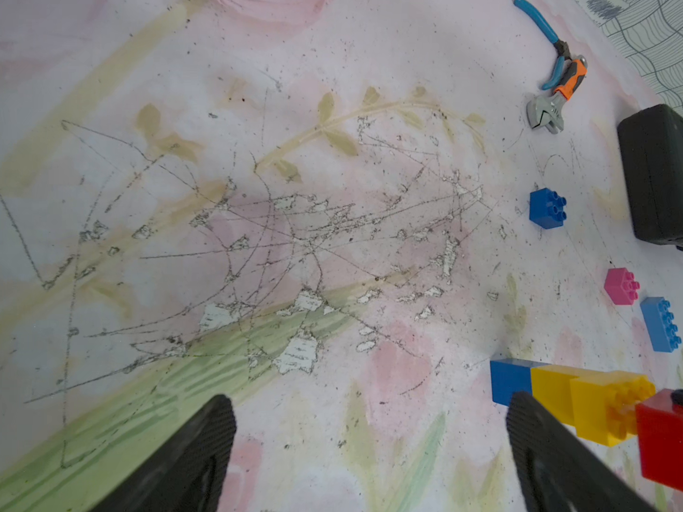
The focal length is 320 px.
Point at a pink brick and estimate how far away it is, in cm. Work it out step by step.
Position in the image: (619, 284)
Endpoints: (621, 268), (621, 304)
Apparent size = 304 − 268 = 36 px
Physical size ≈ 4.3 cm
Distance from the camera = focal length × physical size ÷ apparent size = 320 × 4.3 ÷ 36 = 38.2 cm
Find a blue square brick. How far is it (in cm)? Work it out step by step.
Position in the image: (548, 214)
Endpoints: (547, 188), (547, 228)
Apparent size = 228 − 188 = 40 px
Physical size ≈ 4.1 cm
Distance from the camera = focal length × physical size ÷ apparent size = 320 × 4.1 ÷ 40 = 32.8 cm
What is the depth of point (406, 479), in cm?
21.9
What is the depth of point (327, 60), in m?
0.248
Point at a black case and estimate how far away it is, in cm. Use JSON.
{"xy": [682, 214], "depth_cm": 42.9}
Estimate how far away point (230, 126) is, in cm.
20.1
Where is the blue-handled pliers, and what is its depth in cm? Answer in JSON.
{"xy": [525, 7], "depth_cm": 41.6}
